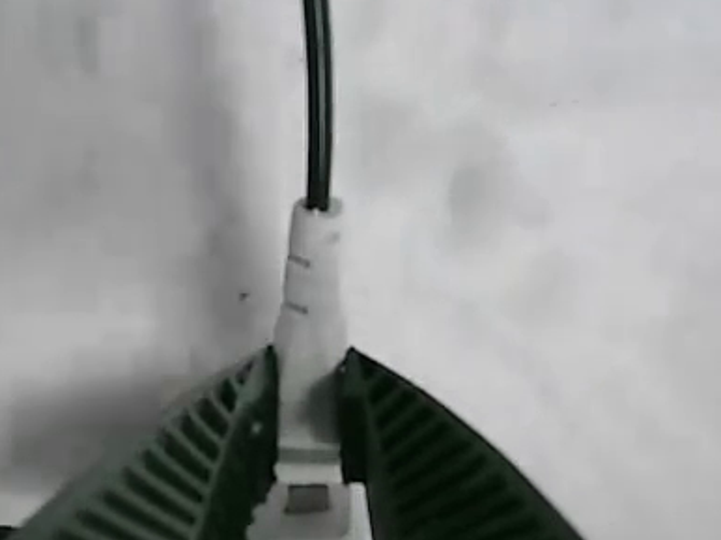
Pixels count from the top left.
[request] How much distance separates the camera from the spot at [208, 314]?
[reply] The camera is 5.5 in from the spot at [208, 314].
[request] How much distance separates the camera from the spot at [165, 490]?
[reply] The camera is 3.8 in from the spot at [165, 490].
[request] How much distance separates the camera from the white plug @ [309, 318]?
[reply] The camera is 4.8 in from the white plug @ [309, 318].
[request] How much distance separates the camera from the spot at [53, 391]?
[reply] The camera is 5.7 in from the spot at [53, 391].
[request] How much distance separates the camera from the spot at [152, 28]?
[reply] The camera is 4.6 in from the spot at [152, 28].
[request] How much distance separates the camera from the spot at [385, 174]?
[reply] The camera is 5.1 in from the spot at [385, 174].
